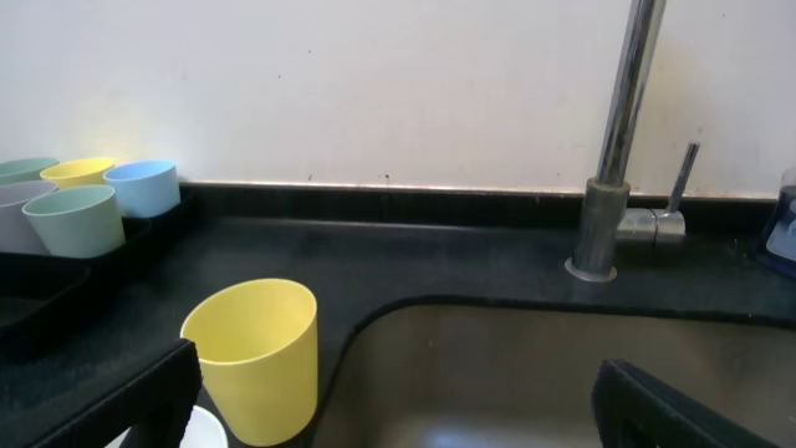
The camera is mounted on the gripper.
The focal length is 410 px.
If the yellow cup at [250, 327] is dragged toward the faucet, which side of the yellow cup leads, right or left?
right
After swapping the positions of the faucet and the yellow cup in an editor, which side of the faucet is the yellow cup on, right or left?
right
